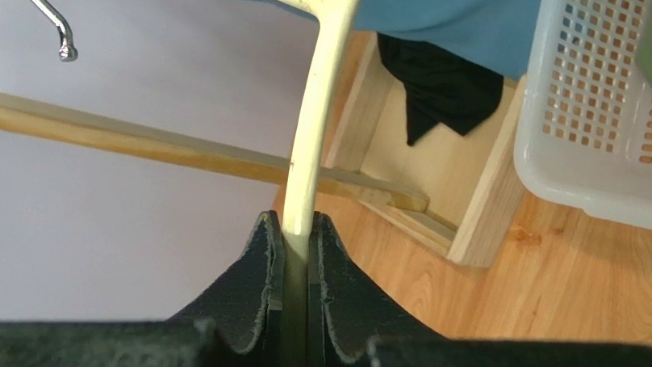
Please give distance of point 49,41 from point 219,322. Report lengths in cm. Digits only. 62.7
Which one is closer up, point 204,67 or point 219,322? point 219,322
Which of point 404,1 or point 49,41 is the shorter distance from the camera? point 404,1
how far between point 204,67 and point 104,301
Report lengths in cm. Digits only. 35.6
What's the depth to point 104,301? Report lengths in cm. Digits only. 72.7
